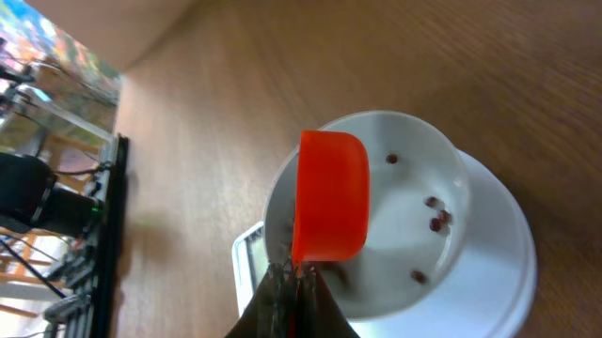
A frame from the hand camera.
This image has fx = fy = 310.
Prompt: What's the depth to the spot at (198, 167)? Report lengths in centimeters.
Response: Close to 43 cm.

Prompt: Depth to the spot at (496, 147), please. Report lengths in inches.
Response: The depth is 9 in.

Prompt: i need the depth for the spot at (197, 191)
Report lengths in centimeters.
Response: The depth is 40 cm.

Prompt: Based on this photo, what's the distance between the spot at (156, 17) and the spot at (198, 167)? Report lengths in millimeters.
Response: 595 mm or so.

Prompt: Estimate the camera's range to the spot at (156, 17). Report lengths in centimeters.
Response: 80 cm from the camera.

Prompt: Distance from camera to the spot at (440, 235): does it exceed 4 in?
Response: yes

